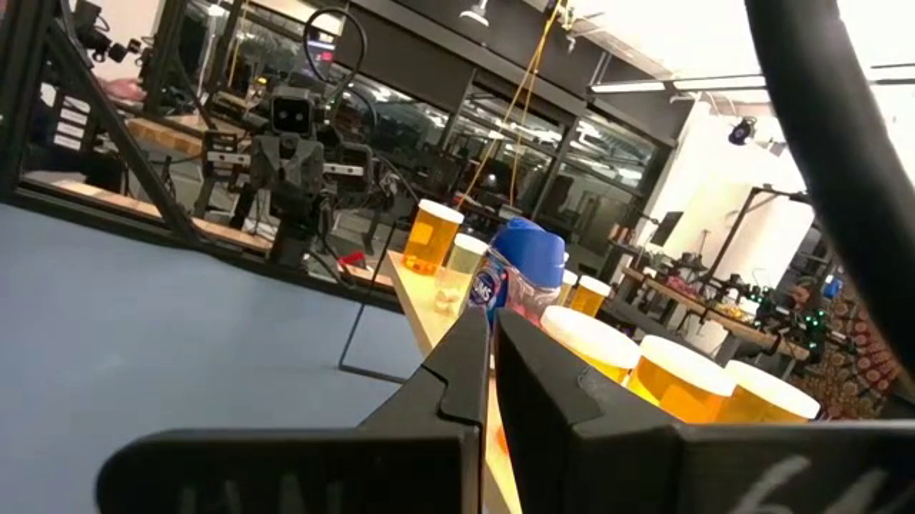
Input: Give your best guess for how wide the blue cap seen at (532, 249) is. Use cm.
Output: 4.7
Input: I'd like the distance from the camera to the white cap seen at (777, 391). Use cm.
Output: 25.6
